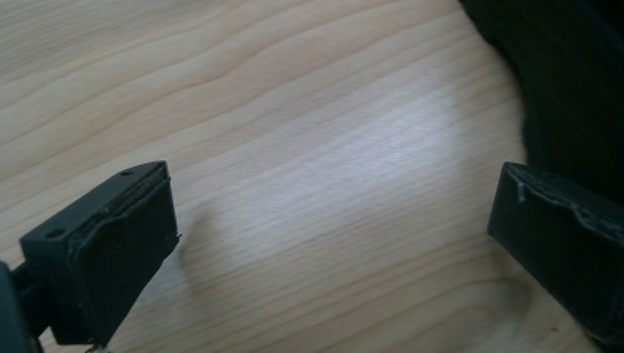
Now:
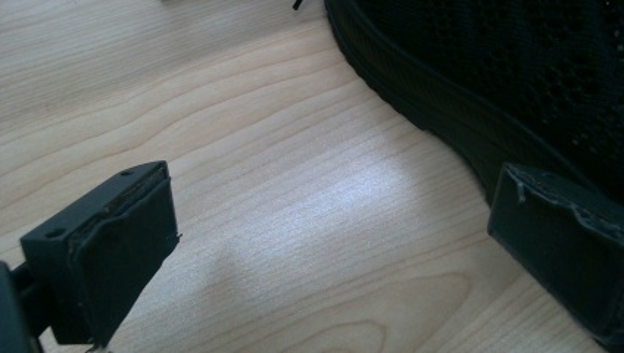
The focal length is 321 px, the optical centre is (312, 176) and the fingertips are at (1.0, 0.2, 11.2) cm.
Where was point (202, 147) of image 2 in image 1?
[296, 79]
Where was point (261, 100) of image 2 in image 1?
[360, 27]
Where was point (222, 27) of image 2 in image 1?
out of view
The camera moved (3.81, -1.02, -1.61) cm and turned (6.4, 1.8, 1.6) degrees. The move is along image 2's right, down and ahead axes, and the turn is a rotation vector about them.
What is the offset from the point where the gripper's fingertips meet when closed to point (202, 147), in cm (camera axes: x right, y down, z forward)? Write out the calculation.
In image 1: (296, 79)
Lens distortion: small
Without the rotation = (296, 79) rotated by (-6.4, -1.8, -1.6) degrees = (284, 117)
Shift in x = 284 - 202 = 82 px
Pixels from centre = 284 - 312 = -28 px
Depth = (focal length * move right - pixels from centre * move ahead) / shift = (321 * 3.81 - (-28) * (-1.61)) / 82 = (1223.01 - 45.08) / 82 = 1177.93 / 82 = 14.4 cm
Right of the camera = (x - centre x) * depth / focal length = (202 - 312) * 14.4 / 321 = -4.9 cm
Down from the camera = (y - centre y) * depth / focal length = (147 - 176) * 14.4 / 321 = -1.3 cm
Offset = (right, down, depth) - fingertips = (-4.9, -1.3, 14.4) - (1.0, 0.2, 11.2) = (-5.9, -1.5, 3.2) cm
Between the fingers? no
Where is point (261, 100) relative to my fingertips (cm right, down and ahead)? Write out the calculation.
In image 1: (360, 27)
Lens distortion: small
Without the rotation = (360, 27) rotated by (-6.4, -1.8, -1.6) degrees = (344, 68)
Shift in x = 344 - 261 = 83 px
Pixels from centre = 344 - 312 = 32 px
Depth = (focal length * move right - pixels from centre * move ahead) / shift = (321 * 3.81 - 32 * (-1.61)) / 83 = (1223.01 - (-51.52)) / 83 = 1274.53 / 83 = 15.4 cm
Right of the camera = (x - centre x) * depth / focal length = (261 - 312) * 15.4 / 321 = -2.4 cm
Down from the camera = (y - centre y) * depth / focal length = (100 - 176) * 15.4 / 321 = -3.6 cm
Offset = (right, down, depth) - fingertips = (-2.4, -3.6, 15.4) - (1.0, 0.2, 11.2) = (-3.4, -3.8, 4.2) cm
Between the fingers? no
